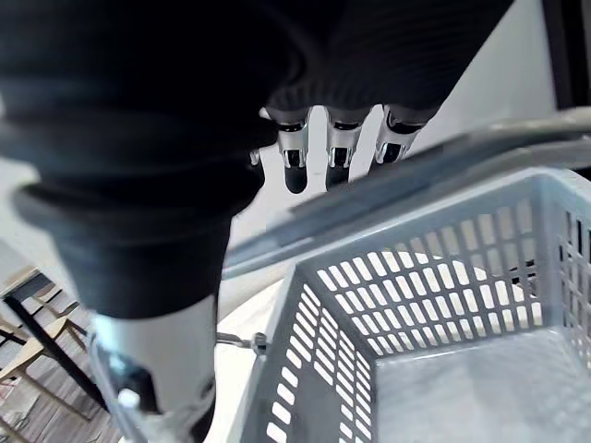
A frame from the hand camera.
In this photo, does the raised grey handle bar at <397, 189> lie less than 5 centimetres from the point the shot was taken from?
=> no
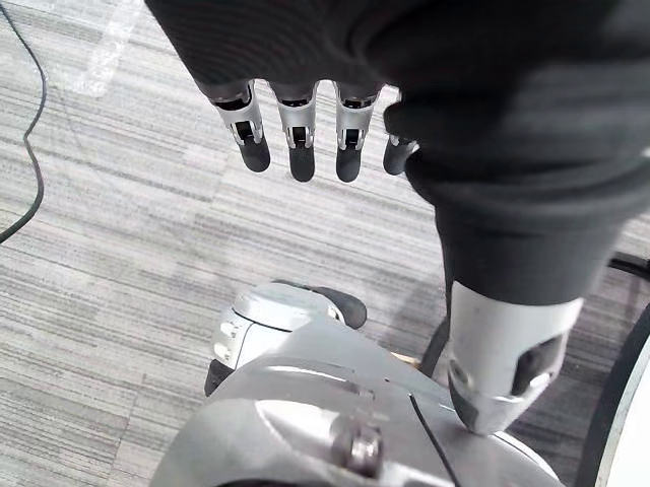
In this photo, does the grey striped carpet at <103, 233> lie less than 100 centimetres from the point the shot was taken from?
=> yes
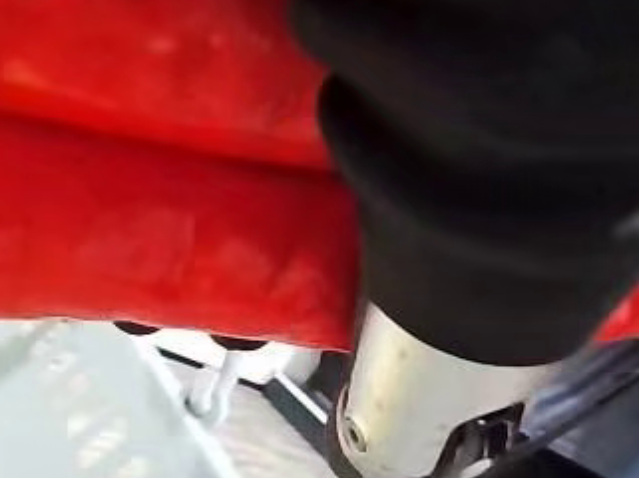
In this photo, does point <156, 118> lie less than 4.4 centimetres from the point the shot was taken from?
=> no
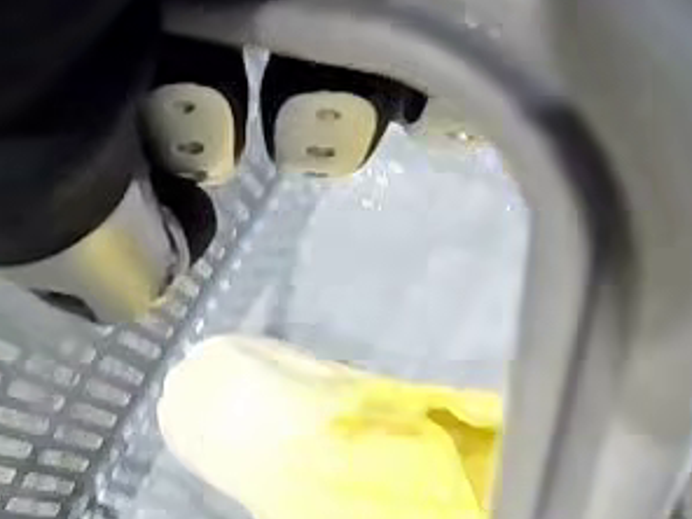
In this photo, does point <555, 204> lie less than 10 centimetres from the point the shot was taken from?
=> yes
